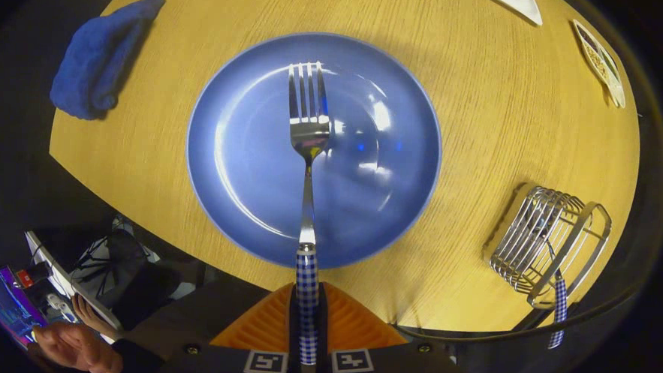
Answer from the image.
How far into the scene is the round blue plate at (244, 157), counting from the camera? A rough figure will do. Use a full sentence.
Relative to the camera, the round blue plate at (244, 157) sits at a depth of 202 mm.

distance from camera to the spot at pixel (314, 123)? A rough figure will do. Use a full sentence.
The z-distance from the camera to the spot at pixel (314, 123) is 151 mm.

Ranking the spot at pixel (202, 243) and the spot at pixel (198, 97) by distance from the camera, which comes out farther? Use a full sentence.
Out of the spot at pixel (202, 243) and the spot at pixel (198, 97), the one further from the camera is the spot at pixel (202, 243).

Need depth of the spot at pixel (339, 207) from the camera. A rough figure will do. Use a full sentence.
In camera coordinates, the spot at pixel (339, 207) has a depth of 206 mm.

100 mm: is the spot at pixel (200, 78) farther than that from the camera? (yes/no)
yes

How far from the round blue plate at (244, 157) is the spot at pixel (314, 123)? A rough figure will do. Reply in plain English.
Straight-line distance, the spot at pixel (314, 123) to the round blue plate at (244, 157): 84 mm.

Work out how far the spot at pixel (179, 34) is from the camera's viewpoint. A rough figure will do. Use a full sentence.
The estimated depth of the spot at pixel (179, 34) from the camera is 183 mm.

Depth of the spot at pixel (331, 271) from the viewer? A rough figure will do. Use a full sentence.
The distance from the camera to the spot at pixel (331, 271) comes out to 228 mm.

